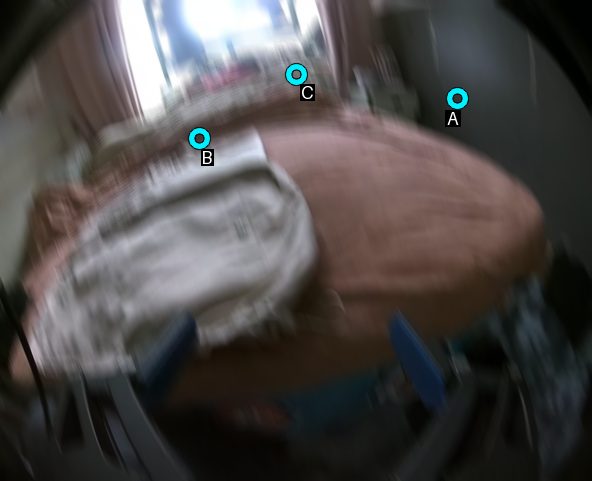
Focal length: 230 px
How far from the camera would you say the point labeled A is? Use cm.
96.0 cm
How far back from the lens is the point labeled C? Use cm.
90.1 cm
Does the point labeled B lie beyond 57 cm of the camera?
Yes
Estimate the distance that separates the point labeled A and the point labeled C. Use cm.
104.0 cm
